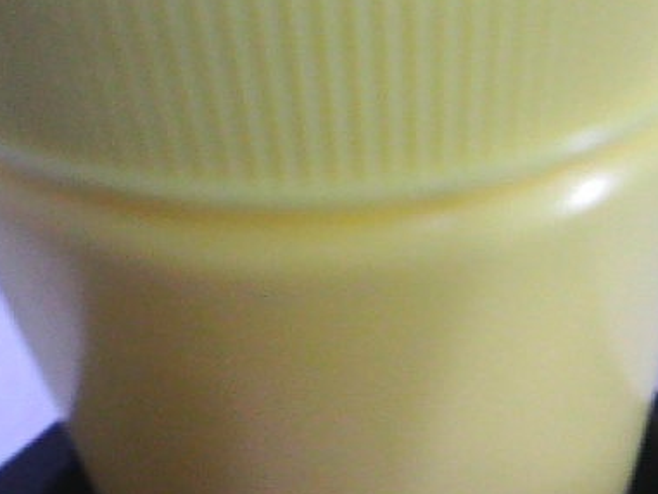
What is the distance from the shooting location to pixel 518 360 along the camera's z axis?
2.65 inches

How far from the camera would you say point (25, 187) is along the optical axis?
6.3cm

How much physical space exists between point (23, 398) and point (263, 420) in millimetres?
277

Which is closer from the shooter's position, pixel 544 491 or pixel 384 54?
pixel 384 54

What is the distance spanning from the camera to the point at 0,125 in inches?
2.41

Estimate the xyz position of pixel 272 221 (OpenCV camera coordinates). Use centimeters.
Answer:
(-0.4, -0.2, 5.8)

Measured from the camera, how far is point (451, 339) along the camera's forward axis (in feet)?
0.21

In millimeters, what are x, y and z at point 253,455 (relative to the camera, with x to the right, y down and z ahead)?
(-6, 16, 69)

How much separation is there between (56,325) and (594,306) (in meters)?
0.04

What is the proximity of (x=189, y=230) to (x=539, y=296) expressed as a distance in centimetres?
2.7

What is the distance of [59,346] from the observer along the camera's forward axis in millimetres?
73

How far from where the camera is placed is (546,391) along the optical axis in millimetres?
71

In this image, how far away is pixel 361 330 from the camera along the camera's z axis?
6.1cm

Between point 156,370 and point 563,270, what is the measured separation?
0.107 feet

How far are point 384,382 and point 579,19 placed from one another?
30mm

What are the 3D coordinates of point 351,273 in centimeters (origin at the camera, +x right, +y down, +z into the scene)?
(0.2, 0.2, 5.9)

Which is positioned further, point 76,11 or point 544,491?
point 544,491

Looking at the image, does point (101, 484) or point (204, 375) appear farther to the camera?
point (101, 484)

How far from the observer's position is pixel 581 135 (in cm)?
6.5

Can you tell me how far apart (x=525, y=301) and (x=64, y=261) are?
35 mm

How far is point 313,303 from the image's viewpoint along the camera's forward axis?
0.06 m
